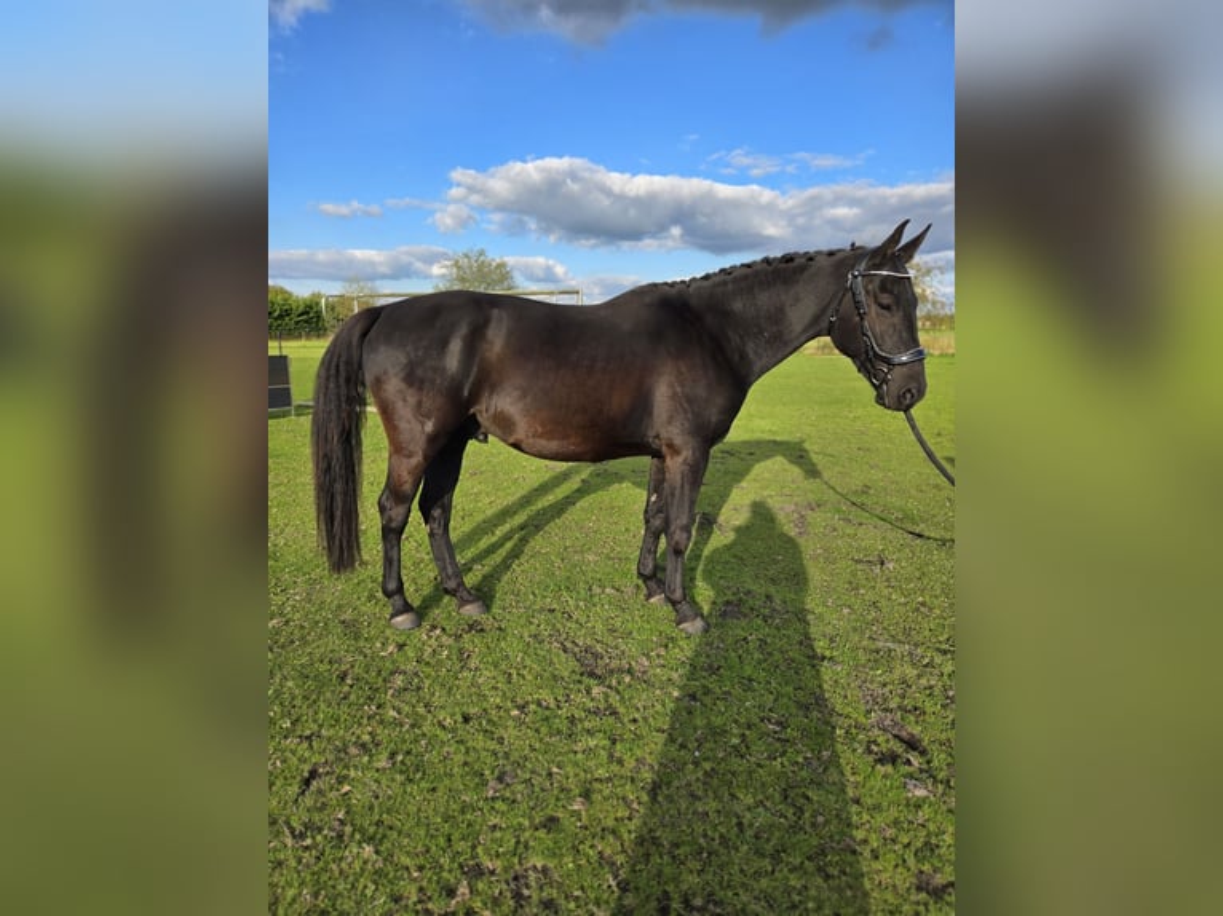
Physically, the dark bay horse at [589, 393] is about 10 ft in length.
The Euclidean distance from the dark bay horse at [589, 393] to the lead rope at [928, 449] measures 5 ft.
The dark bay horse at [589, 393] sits 12 ft from the camera.
